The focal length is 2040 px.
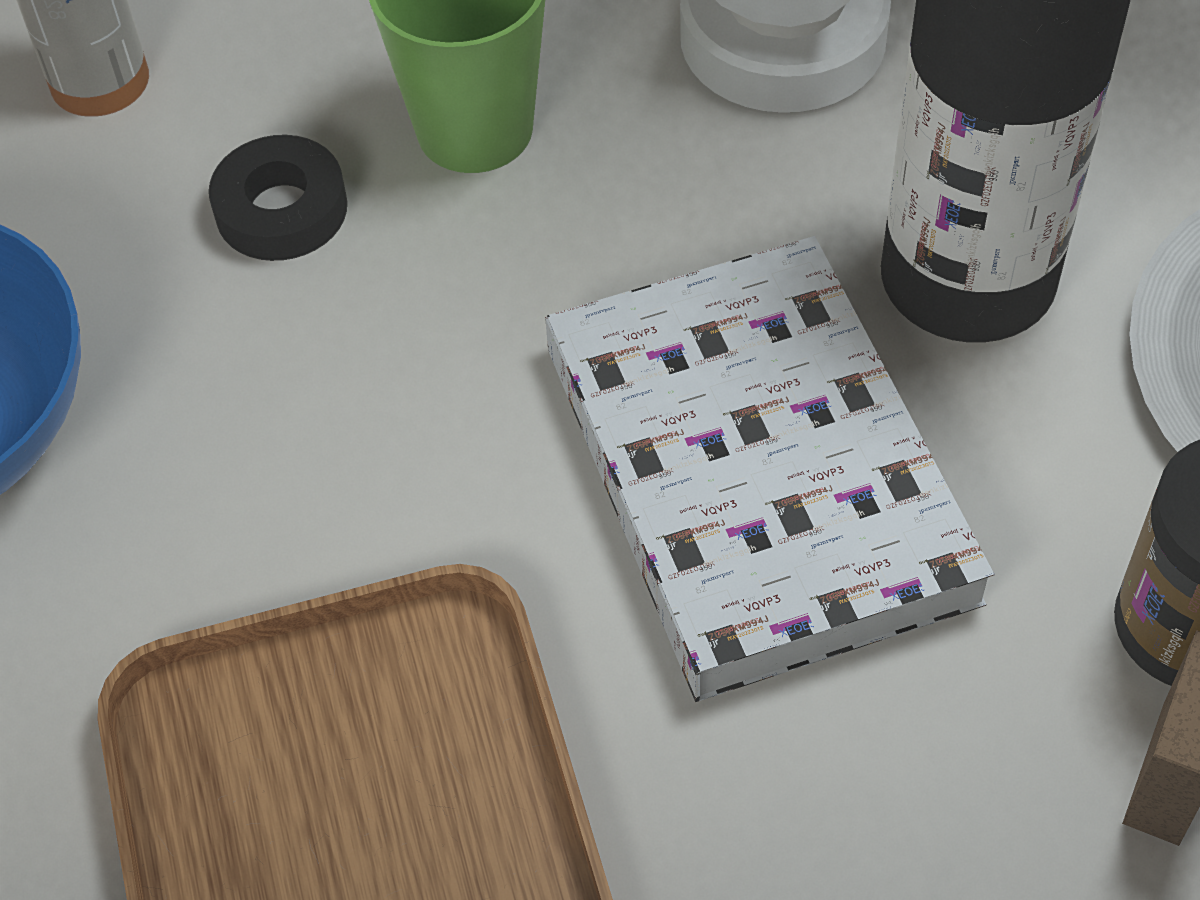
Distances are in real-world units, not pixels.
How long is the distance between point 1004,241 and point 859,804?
264mm

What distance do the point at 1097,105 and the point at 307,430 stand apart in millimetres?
393

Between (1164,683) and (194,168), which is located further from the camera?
(194,168)

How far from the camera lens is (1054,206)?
0.918 metres

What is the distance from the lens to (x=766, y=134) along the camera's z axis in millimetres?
1072

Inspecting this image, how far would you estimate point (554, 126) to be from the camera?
1.080 meters

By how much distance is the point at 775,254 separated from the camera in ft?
3.253

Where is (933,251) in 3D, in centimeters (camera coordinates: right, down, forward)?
(15.5, -9.2, 94.9)

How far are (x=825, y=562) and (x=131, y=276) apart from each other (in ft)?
1.273

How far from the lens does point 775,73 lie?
1.053 meters

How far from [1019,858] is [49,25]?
626 mm

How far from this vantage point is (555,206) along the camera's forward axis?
1049 mm

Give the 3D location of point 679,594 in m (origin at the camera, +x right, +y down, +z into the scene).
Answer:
(0.035, 0.063, 0.889)

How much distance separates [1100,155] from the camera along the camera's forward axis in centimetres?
105.7

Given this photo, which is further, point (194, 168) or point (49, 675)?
point (194, 168)

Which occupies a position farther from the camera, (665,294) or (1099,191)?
(1099,191)

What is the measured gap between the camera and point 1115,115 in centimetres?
107.2

